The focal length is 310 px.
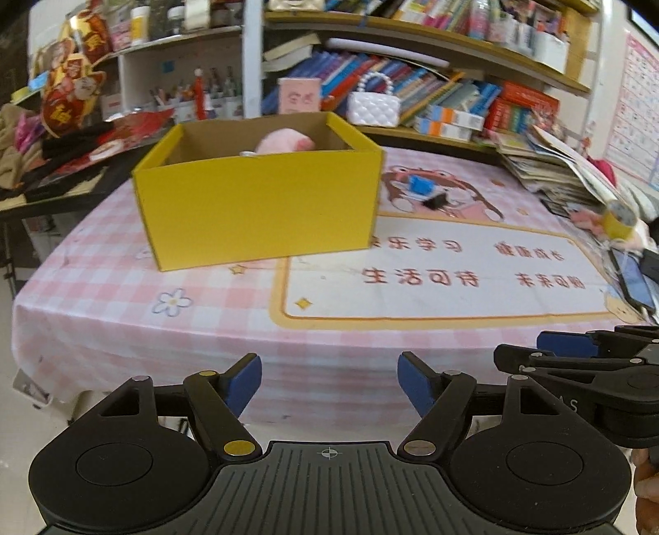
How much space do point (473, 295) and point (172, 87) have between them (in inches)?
42.00

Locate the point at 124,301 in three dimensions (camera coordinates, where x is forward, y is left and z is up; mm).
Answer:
(260, 209, -18)

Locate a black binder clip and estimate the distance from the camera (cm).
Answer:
(437, 202), 44.1 cm

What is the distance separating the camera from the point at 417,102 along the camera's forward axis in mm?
677

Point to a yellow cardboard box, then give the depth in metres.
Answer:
(260, 206), 0.278 metres

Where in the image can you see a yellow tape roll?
(618,220)

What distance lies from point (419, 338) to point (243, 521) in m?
0.235

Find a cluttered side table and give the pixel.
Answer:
(54, 157)

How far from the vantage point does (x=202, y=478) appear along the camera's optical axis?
0.048 meters

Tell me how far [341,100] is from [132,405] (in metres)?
0.784

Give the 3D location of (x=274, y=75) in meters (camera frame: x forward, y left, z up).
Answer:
(0.634, 0.144, 0.526)

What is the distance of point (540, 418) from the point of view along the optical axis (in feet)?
0.201

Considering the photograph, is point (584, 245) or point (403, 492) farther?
point (584, 245)

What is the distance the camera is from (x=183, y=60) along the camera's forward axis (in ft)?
2.416

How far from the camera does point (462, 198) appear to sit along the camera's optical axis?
490 millimetres

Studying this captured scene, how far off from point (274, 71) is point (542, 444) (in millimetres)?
802

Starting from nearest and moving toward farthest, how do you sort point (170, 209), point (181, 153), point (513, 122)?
point (170, 209), point (181, 153), point (513, 122)

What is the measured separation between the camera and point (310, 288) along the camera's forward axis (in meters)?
0.294

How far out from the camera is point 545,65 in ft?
1.627

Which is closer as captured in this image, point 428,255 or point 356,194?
point 356,194

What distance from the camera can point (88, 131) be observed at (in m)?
0.533

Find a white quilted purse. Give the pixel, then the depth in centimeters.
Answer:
[373,109], 64.8 centimeters

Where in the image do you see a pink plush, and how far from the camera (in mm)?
(284,142), 368 mm
